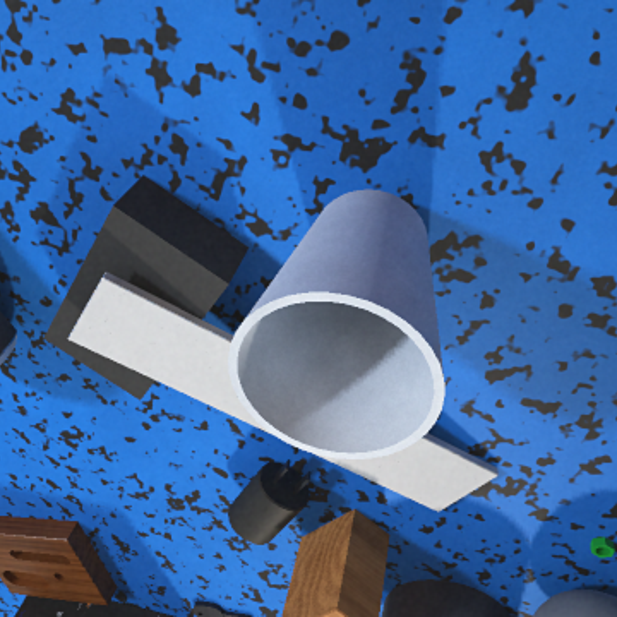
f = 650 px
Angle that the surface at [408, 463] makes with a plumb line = 80°
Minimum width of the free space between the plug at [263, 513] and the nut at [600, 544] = 0.145 m
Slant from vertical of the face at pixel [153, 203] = 0°
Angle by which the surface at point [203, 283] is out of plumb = 90°
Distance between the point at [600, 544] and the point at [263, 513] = 0.172 m
